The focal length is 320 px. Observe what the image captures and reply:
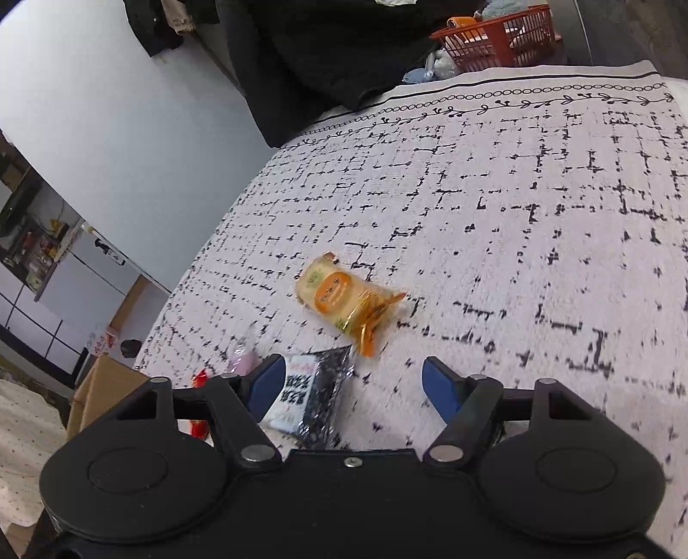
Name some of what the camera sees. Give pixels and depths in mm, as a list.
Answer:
- orange packet (346,303): 198 mm

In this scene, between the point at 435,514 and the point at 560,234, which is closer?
the point at 435,514

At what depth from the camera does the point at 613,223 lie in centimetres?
13.9

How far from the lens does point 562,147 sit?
0.190 m

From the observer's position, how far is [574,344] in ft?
0.405

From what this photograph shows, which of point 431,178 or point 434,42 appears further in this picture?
point 434,42

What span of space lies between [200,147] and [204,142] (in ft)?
0.094

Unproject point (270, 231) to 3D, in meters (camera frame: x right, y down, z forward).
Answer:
(-0.099, -0.062, 0.369)

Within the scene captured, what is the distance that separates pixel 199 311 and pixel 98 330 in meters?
2.265

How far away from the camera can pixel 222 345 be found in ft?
0.998

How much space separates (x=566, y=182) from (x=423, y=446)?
0.187 meters

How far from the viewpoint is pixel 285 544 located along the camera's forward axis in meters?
0.035

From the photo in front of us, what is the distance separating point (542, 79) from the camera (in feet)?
0.808

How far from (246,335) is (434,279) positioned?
184 millimetres

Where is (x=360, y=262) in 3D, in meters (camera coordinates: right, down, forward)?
(0.005, -0.017, 0.253)

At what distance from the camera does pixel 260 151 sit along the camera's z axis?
56.95 inches

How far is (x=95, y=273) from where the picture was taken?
185.7cm

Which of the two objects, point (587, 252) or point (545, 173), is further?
point (545, 173)
